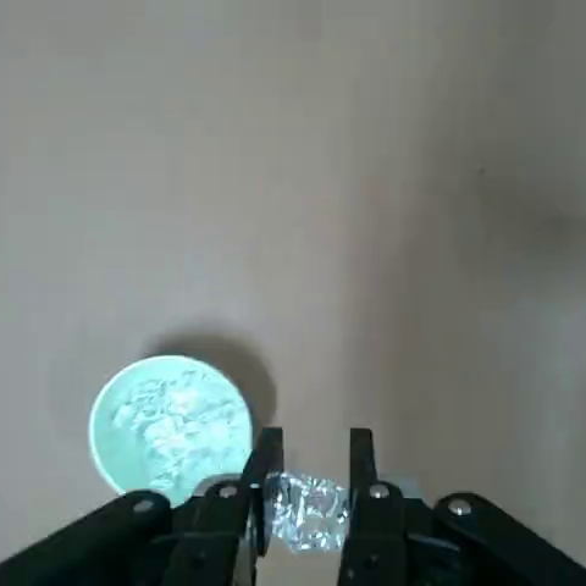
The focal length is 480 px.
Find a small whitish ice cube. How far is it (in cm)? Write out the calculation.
Position in the image: (305, 509)
Endpoints: (307, 475), (307, 551)
Size in the image = 551 - 475 = 76 px
Real size ≈ 2.6 cm
Distance = focal length * real size / size in the image = 480 * 2.6 / 76 = 16.4 cm
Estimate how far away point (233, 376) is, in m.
0.450
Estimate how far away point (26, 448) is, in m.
0.446
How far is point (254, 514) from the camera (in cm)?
11.4
